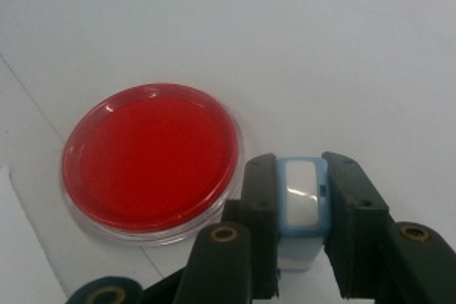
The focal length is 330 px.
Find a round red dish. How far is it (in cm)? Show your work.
Location: (151, 158)
Endpoints: (64, 148), (234, 176)
Apparent span = √((234 - 64)² + (176 - 148)²) = 172 px
Actual span ≈ 7.6 cm
Distance = focal length × actual span / apparent span = 330 × 7.6 / 172 = 14.6 cm
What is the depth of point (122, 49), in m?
0.197
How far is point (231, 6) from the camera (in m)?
0.221
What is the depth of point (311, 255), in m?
0.098
